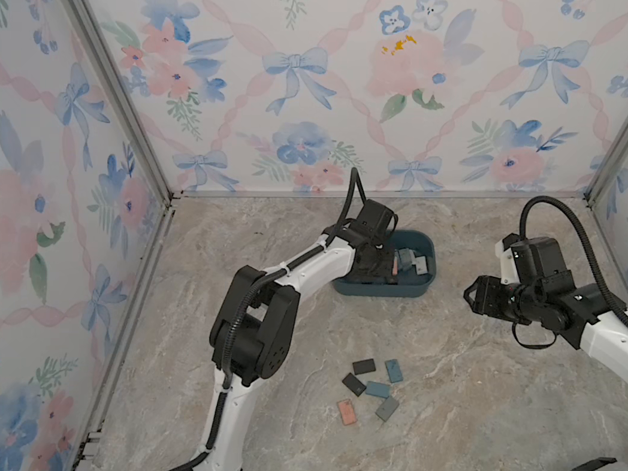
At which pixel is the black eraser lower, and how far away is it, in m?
(352, 381), 0.900 m
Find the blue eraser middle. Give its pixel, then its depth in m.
(393, 366), 0.916 m
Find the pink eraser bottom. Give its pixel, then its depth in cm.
(346, 411), 85.7 cm
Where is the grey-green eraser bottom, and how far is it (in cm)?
(386, 410), 86.0 cm
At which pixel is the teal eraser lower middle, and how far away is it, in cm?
(384, 390), 89.5 cm
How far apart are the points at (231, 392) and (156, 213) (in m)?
0.791
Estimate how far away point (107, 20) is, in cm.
89.4
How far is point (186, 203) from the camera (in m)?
1.222
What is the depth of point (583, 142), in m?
1.133
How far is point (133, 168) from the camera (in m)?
1.112
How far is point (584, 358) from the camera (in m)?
0.933
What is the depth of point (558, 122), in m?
1.091
